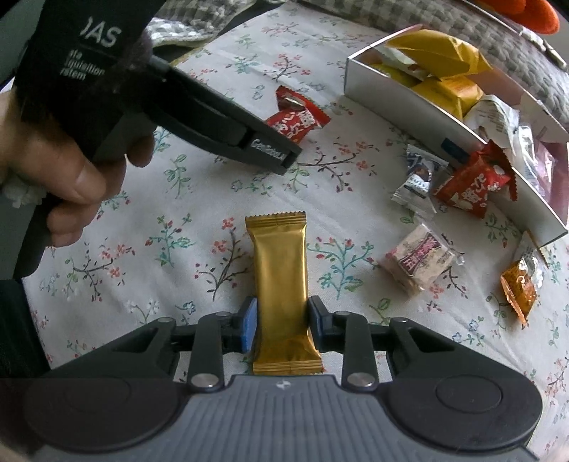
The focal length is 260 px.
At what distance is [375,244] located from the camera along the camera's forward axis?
0.180 meters

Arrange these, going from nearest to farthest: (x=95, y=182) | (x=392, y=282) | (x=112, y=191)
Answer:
(x=95, y=182) < (x=112, y=191) < (x=392, y=282)

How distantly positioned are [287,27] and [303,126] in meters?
0.234

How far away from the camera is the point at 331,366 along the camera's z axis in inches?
5.66

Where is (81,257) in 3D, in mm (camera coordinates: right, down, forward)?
(-177, 14, 185)

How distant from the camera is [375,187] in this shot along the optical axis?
0.196m

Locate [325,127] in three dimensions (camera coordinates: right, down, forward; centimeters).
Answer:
(3.9, -10.1, 21.6)

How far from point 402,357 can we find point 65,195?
13.4 centimetres

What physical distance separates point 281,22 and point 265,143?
1.102 ft

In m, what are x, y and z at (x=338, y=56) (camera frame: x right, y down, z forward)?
(0.067, -0.219, 0.252)

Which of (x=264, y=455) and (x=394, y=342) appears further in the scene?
(x=394, y=342)

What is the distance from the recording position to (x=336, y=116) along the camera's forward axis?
0.219 metres

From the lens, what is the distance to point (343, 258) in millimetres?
178

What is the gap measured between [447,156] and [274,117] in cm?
15.2

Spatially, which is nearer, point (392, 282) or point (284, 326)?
point (284, 326)

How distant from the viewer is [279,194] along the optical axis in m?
0.196

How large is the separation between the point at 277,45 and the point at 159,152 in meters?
0.201

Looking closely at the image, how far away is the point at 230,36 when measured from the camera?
277mm

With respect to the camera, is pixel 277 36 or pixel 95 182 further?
pixel 277 36

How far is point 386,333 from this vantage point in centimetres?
8.5

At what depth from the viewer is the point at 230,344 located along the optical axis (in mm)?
90

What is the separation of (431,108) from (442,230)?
0.099m

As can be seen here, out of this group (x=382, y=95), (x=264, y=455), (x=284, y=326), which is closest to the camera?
(x=264, y=455)
